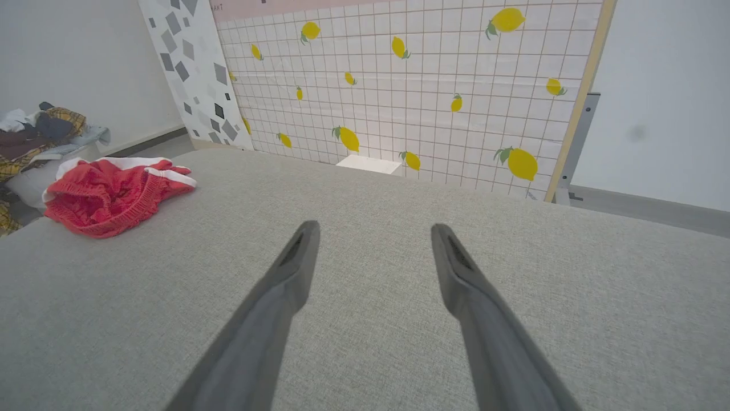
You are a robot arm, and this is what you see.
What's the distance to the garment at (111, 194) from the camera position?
35.0 centimeters

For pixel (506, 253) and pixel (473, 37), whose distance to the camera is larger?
pixel (473, 37)

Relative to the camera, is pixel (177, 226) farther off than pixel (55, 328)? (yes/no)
yes

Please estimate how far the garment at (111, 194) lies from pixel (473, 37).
73.9 centimeters

